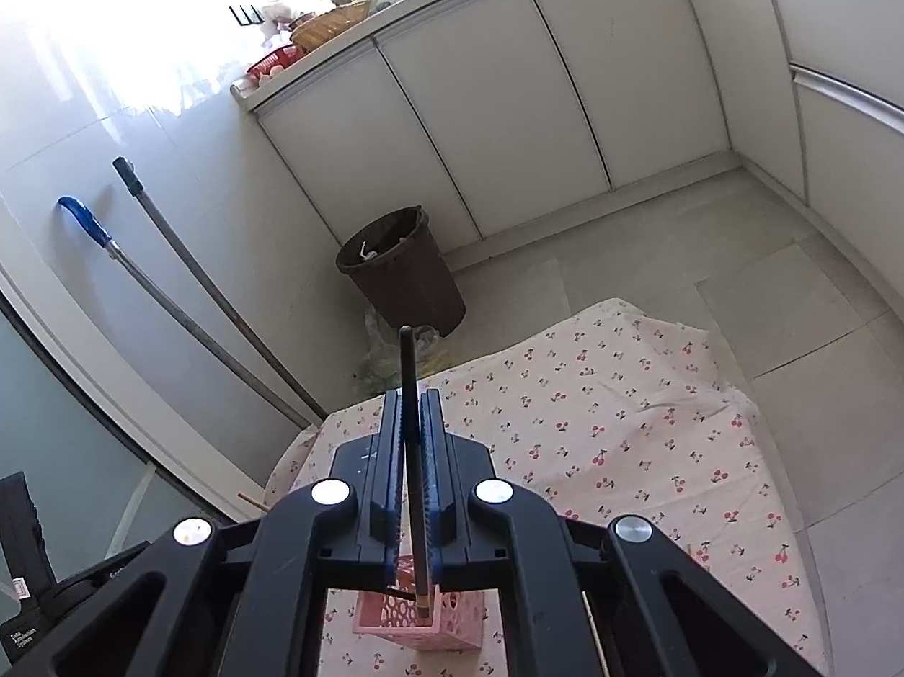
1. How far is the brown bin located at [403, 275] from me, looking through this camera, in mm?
1041mm
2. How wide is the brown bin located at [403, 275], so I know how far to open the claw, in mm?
218mm
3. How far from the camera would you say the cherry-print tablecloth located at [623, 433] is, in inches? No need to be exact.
16in
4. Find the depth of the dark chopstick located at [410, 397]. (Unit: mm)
118mm
